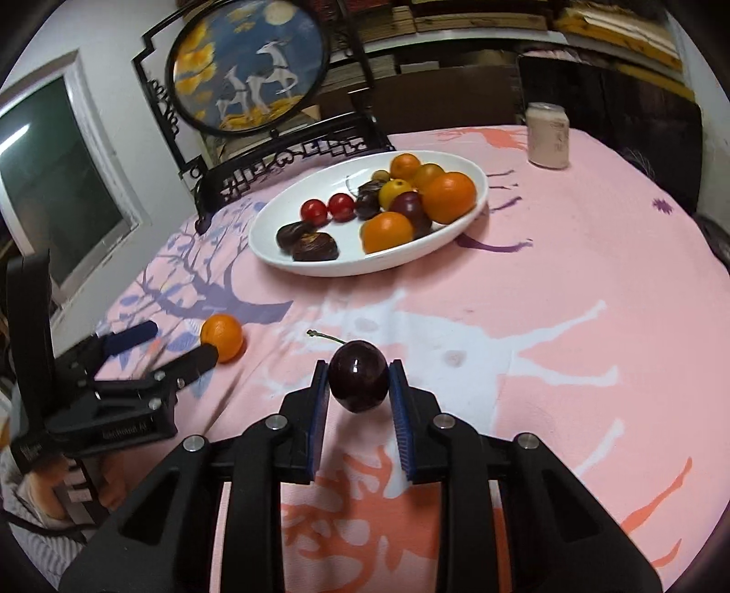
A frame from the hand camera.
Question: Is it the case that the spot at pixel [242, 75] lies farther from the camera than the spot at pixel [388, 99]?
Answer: No.

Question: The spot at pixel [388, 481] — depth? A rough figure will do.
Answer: 115 millimeters.

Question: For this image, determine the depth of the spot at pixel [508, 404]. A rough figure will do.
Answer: 126 millimeters.

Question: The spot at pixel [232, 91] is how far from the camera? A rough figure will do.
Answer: 361 millimeters.

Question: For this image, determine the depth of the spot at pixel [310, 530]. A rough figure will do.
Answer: 103 millimeters.

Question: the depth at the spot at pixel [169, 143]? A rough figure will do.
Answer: 392 millimeters.

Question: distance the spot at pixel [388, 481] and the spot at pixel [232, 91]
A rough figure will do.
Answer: 573 millimeters.

